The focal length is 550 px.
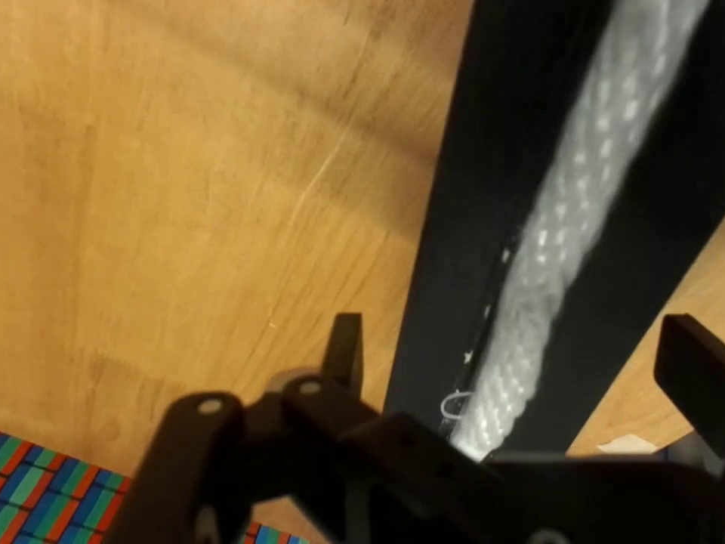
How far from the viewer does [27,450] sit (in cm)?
68.6

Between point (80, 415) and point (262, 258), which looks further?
point (80, 415)

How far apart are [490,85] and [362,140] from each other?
0.270 ft

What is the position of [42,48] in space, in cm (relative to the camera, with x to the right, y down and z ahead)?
(-11.1, -7.8, 20.5)

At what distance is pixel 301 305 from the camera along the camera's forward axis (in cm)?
26.6

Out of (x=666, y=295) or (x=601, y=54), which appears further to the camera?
(x=666, y=295)

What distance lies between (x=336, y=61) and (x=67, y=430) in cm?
34.0

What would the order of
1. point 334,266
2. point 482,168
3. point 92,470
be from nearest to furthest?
point 482,168 < point 334,266 < point 92,470

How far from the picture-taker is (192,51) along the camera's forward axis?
0.19 metres

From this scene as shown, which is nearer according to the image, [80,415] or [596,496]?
[596,496]

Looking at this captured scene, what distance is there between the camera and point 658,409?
26.3 centimetres

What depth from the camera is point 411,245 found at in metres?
0.23

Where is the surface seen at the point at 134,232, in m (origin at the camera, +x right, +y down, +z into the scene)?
(-0.101, -0.018, 0.257)

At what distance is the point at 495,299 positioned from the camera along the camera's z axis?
0.17 meters

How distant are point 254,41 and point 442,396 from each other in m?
0.14

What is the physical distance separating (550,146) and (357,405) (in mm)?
74

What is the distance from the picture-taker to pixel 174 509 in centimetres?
8.4

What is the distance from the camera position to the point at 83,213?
255mm

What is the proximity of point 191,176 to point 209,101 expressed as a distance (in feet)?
0.12

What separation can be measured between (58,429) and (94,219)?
8.53 inches

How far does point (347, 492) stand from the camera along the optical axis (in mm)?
98

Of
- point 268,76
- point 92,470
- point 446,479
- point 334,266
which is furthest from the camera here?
point 92,470

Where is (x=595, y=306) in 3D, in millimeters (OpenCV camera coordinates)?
(69, 10, 160)
